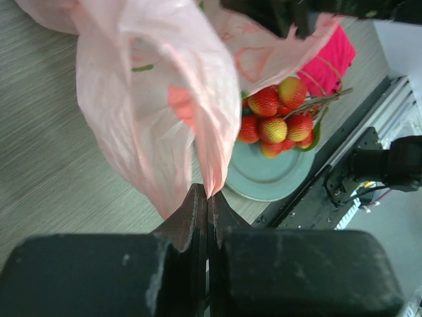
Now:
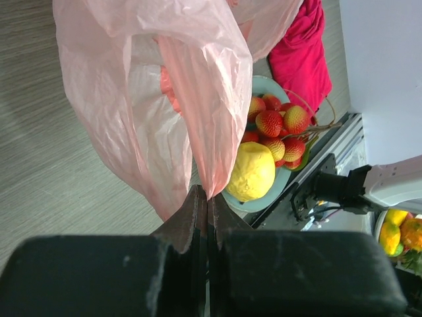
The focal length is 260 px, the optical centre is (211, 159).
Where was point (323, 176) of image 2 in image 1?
[361, 154]
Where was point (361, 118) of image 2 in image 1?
[407, 81]
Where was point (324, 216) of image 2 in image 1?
[373, 199]
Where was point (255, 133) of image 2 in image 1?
[253, 117]
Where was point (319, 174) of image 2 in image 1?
[356, 152]
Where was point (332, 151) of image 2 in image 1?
[372, 124]
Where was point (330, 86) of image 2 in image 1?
[352, 52]
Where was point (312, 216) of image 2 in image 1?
[355, 200]
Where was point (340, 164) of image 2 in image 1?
[386, 138]
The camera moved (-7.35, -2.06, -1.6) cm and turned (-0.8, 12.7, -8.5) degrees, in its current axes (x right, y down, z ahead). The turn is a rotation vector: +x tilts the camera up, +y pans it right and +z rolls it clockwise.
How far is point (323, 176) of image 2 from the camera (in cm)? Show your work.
Match in image 1: (361, 154)
Lens distortion: small
With the camera's turn undone = (361, 154) rotated by (0.8, -12.7, 8.5) degrees = (292, 167)
Shift in x = 292 - 323 = -31 px
Pixels from centre = 292 - 211 = 81 px
Depth = (focal length * move right - pixels from centre * move ahead) / shift = (260 * (-7.35) - 81 * (-1.6)) / (-31) = (-1911 - (-129.6)) / (-31) = -1781.4 / (-31) = 57.5 cm
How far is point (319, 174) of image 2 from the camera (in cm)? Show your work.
Match in image 1: (356, 152)
Lens distortion: small
With the camera's turn undone = (356, 152) rotated by (0.8, -12.7, 8.5) degrees = (288, 165)
Shift in x = 288 - 319 = -31 px
Pixels from centre = 288 - 211 = 77 px
Depth = (focal length * move right - pixels from centre * move ahead) / shift = (260 * (-7.35) - 77 * (-1.6)) / (-31) = (-1911 - (-123.2)) / (-31) = -1787.8 / (-31) = 57.7 cm
